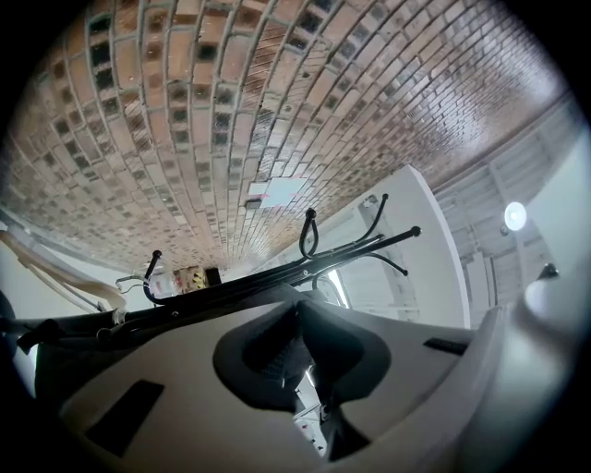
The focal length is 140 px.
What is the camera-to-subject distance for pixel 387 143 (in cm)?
60.4

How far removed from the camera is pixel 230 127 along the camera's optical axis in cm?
32.7

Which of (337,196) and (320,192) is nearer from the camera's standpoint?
(320,192)

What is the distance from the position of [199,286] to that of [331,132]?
7.095 feet

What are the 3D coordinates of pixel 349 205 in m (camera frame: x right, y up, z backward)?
(0.590, 0.323, -1.476)

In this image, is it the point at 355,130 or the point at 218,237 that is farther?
the point at 218,237

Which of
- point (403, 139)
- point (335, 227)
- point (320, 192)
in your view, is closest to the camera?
point (403, 139)

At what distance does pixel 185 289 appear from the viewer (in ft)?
4.841

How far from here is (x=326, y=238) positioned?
2461 mm

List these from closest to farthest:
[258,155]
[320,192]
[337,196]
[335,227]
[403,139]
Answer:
[258,155], [403,139], [320,192], [337,196], [335,227]

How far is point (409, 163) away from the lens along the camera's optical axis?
89.4 centimetres

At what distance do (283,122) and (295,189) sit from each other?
449mm

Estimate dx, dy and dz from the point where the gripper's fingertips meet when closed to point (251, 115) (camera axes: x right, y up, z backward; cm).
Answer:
(-13.7, 39.6, -21.0)

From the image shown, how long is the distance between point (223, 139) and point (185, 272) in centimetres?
193.4

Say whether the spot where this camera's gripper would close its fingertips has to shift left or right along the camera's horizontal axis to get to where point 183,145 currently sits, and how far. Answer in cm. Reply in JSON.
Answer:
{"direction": "left", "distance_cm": 34.9}

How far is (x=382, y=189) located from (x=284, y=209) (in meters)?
0.925

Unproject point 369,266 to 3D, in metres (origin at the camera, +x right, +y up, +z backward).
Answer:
(1.009, -0.441, -1.761)

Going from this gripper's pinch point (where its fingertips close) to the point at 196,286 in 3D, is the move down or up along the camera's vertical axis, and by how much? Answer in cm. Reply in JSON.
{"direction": "down", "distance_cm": 65.6}

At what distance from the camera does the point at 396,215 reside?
3.572 ft

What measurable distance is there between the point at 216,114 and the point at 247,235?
1.105 m

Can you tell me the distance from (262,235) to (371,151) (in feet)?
3.990

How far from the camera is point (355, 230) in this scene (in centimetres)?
189.6

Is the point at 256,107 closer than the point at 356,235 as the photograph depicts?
Yes

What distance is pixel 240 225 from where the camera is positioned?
3.369ft

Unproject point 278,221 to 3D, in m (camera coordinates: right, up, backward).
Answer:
(-0.160, 0.118, -1.227)

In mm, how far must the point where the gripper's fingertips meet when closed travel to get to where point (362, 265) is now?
2031

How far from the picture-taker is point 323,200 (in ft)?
3.682
